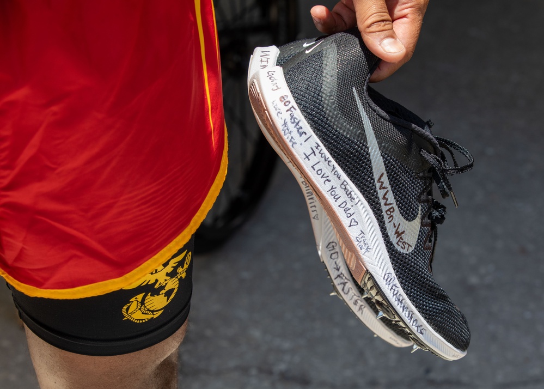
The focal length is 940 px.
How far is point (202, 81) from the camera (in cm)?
68.4
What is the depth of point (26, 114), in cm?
60.8
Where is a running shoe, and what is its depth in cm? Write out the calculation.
Location: (368, 178)
Endpoints: (303, 50), (458, 358)
Span in the image = √((458 - 303)² + (358 - 50)²) = 345 px
True span ≈ 28.3 cm
Depth = focal length · true span / span in the image = 940 · 28.3 / 345 = 77.1 cm
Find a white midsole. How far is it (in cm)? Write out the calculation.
Location: (338, 199)
Endpoints: (256, 73), (445, 358)
Span in the image = √((445 - 256)² + (358 - 73)²) = 342 px
True span ≈ 27.7 cm
Depth = focal length · true span / span in the image = 940 · 27.7 / 342 = 76.1 cm
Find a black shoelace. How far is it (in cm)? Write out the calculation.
Location: (442, 176)
Endpoints: (431, 122), (431, 271)
Span in the image = 271 - 122 = 149 px
True span ≈ 12.7 cm
Depth = focal length · true span / span in the image = 940 · 12.7 / 149 = 80.1 cm
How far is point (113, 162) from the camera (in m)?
0.629
